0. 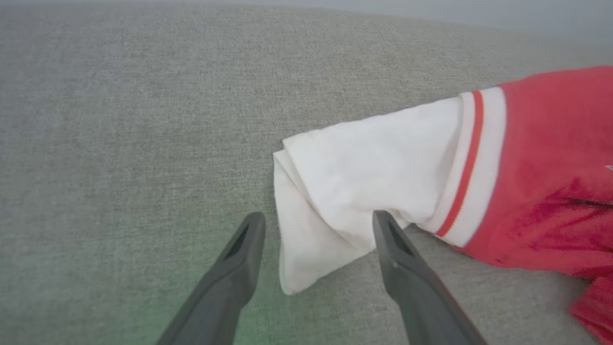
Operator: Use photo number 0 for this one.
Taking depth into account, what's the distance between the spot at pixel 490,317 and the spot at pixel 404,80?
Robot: Approx. 166 mm.
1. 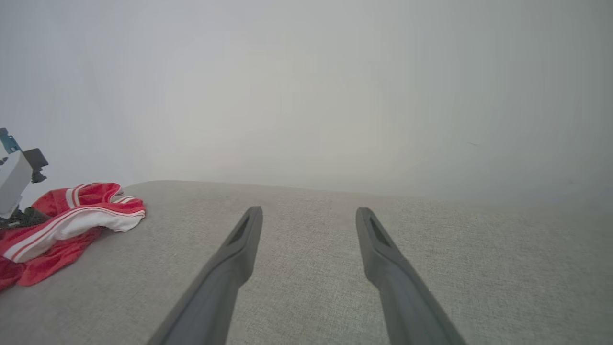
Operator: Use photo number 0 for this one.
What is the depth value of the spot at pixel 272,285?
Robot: Approx. 134 mm.
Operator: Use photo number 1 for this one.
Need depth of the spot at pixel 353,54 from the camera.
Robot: Approx. 381 mm.
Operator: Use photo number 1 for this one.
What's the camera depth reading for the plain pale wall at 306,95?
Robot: Approx. 445 mm.
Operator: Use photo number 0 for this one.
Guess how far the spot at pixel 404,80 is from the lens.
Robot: Approx. 208 mm.
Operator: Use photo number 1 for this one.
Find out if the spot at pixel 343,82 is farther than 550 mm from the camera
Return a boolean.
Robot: False
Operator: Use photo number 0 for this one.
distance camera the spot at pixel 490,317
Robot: Approx. 136 mm.
